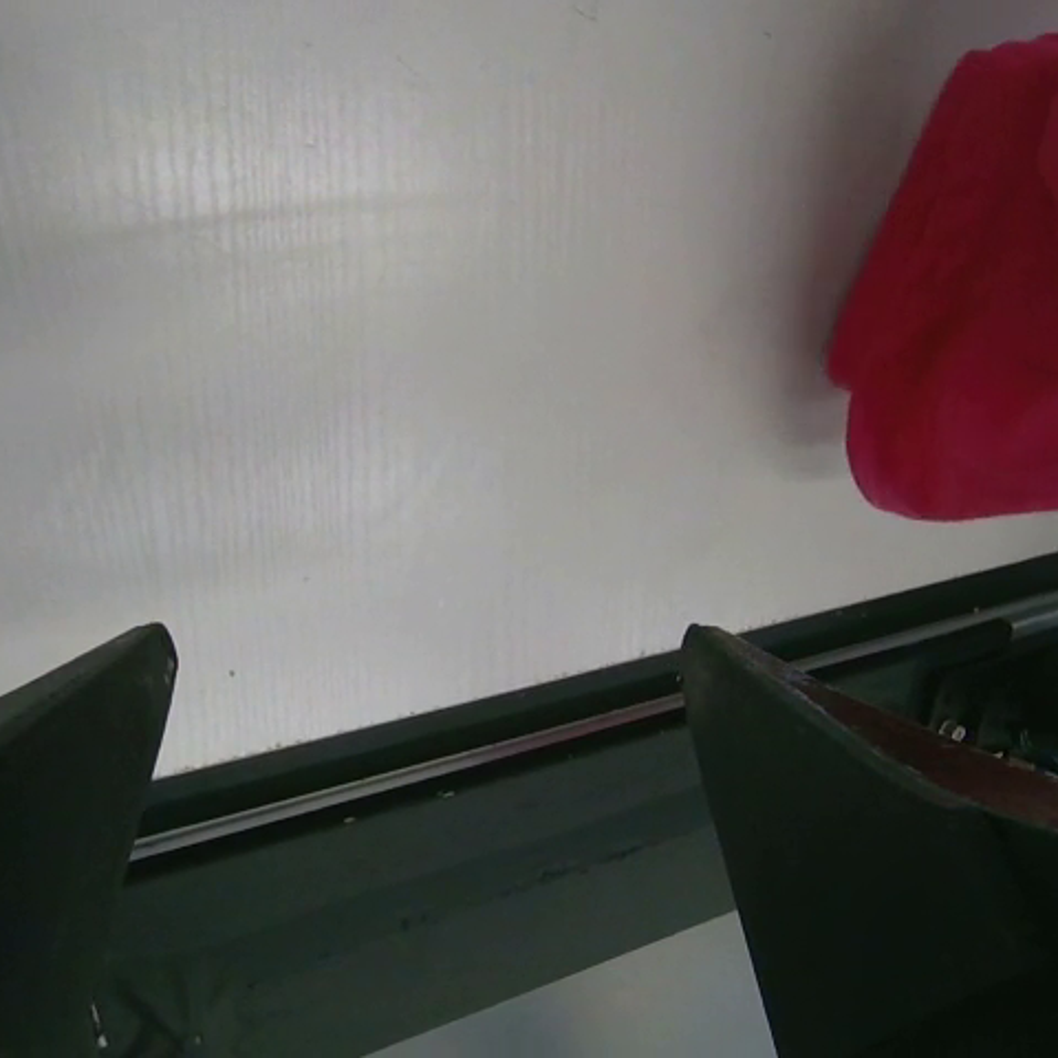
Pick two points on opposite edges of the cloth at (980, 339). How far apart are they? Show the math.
Real size ≈ 15.0 cm
Endpoints: (980, 54), (980, 516)
Size in pixels = 516 - 54 = 462 px
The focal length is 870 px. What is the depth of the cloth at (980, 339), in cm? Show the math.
Distance from the camera = focal length * real size / size in pixels = 870 * 15.0 / 462 = 28.2 cm
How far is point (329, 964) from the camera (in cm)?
33.9
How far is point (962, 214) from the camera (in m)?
0.28
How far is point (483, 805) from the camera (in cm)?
34.5
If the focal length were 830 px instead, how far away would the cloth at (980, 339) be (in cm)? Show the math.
Distance from the camera = focal length * real size / size in pixels = 830 * 15.0 / 462 = 26.9 cm
